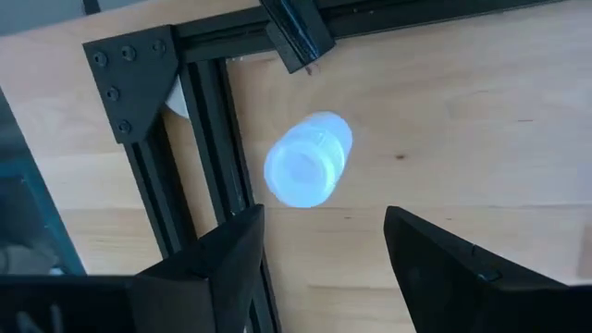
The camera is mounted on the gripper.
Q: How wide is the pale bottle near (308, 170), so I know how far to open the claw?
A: 32 millimetres
